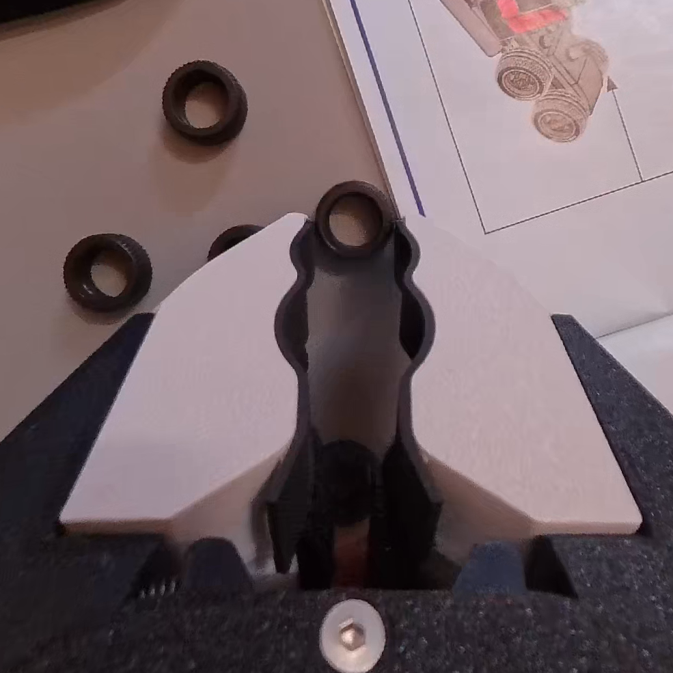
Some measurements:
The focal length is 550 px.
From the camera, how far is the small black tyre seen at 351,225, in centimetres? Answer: 14.4 cm
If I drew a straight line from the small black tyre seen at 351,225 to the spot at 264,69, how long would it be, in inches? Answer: 1.9 in
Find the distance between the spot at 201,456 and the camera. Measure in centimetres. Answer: 7.5 cm
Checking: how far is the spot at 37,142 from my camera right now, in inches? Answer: 5.8 in
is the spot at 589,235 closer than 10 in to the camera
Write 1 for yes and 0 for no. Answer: 1
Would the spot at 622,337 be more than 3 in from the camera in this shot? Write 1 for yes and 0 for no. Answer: 1
